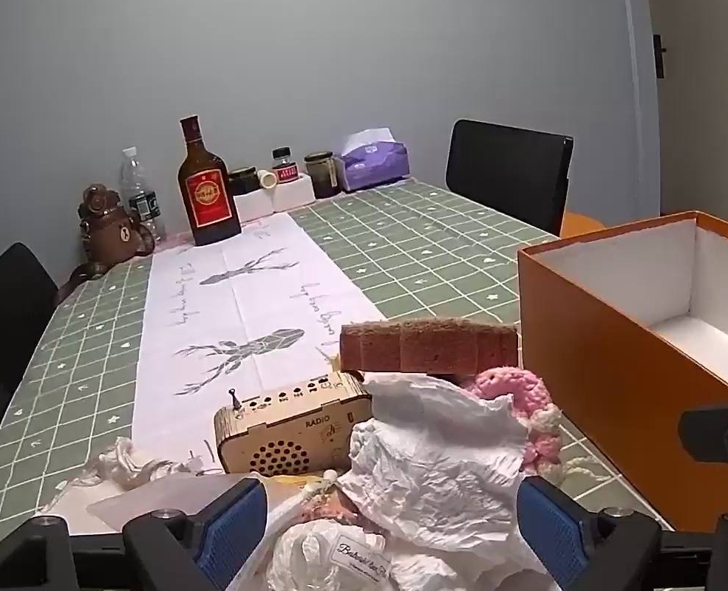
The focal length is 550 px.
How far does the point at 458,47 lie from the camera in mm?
1271

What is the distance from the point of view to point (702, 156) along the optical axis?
2.367 metres

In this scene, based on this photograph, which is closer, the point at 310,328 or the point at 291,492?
the point at 291,492

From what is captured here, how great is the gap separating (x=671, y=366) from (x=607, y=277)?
0.670 feet

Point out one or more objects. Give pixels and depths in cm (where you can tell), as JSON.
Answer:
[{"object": "brown sponge", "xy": [426, 347], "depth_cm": 32.1}, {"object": "open orange box", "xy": [596, 336], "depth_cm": 34.6}, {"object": "wooden radio", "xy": [290, 428], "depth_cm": 35.7}, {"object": "liquor bottle", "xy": [208, 188], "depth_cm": 103.1}, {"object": "pink crocheted toy", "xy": [511, 391]}, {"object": "white gauze pouch", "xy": [327, 565], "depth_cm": 24.7}]

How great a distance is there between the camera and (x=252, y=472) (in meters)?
0.358

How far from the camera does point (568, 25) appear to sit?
52.50 inches

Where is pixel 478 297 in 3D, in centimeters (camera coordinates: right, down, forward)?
(13.2, 0.1, 63.1)

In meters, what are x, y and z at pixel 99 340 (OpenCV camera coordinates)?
(-0.382, 0.056, 0.728)

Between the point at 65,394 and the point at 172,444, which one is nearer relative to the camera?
the point at 172,444

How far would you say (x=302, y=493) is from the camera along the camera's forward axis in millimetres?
305

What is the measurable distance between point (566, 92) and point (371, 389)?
1.357 m

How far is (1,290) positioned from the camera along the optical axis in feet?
2.605

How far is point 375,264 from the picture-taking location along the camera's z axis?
79.5 cm

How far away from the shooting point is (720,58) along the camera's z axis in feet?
6.713

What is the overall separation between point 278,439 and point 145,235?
900mm

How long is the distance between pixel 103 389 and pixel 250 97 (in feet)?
2.602

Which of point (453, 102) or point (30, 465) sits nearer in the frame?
point (30, 465)
